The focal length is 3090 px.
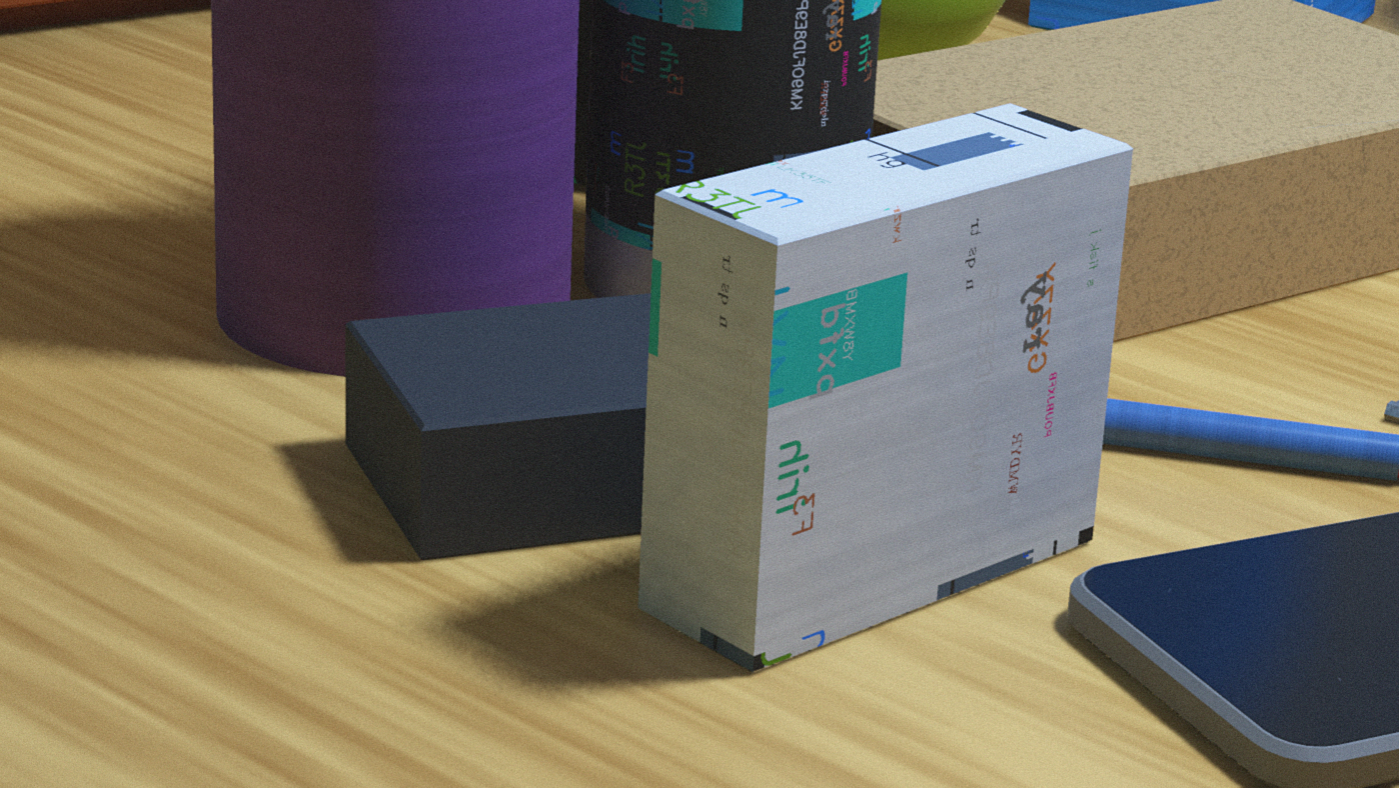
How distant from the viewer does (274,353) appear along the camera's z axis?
23.37 inches

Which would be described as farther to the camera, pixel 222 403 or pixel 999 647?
pixel 222 403

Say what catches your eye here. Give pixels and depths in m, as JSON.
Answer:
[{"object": "box", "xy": [876, 377], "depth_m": 0.482}]

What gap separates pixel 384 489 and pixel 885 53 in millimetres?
264

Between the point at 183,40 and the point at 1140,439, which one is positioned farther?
the point at 183,40

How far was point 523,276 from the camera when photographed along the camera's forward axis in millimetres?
593

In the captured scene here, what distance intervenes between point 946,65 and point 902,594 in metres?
0.204

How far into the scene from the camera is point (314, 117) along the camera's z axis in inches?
22.46

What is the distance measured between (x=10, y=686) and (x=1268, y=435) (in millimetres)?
232

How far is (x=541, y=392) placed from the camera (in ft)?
1.714

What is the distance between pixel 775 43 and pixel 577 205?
0.101m

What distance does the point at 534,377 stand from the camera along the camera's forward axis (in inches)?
20.80

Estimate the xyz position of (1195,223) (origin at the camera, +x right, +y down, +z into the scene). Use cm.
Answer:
(10.0, -3.4, 62.5)

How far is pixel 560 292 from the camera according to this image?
608 millimetres

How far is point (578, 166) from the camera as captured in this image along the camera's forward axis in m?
0.690

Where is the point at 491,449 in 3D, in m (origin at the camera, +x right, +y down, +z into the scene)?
(-0.035, 0.009, 0.513)

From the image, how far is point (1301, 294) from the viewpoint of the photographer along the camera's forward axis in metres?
0.654

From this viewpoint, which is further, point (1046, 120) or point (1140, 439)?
point (1140, 439)
